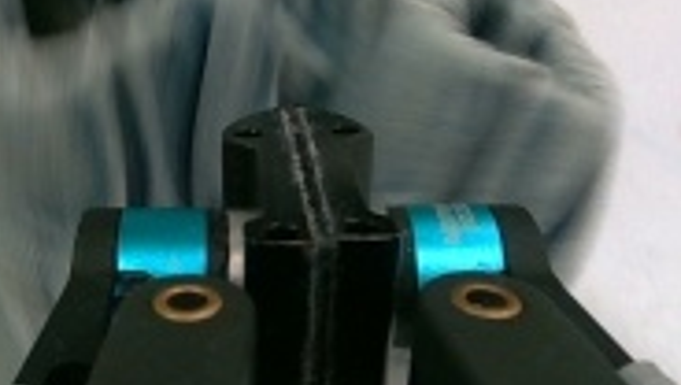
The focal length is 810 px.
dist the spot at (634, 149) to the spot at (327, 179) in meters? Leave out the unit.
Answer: 0.206
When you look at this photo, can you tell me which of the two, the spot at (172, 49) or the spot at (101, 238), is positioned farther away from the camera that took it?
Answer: spot at (172, 49)
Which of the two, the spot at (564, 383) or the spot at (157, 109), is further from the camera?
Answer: spot at (157, 109)
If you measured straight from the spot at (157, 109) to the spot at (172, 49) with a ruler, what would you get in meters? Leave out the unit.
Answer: 0.010
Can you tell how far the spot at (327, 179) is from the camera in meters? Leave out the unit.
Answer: 0.097
